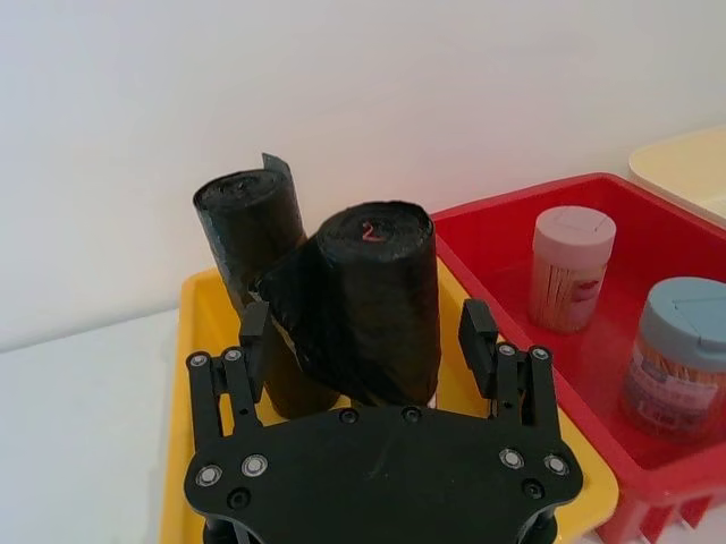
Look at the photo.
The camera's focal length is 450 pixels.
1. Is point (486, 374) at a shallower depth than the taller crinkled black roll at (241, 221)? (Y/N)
Y
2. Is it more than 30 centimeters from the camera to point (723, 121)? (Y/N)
Y
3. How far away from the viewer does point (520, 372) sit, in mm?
151 millimeters
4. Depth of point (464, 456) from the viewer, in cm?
10.8 centimeters
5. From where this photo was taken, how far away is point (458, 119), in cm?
40.4 centimeters
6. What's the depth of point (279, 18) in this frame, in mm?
321 millimeters
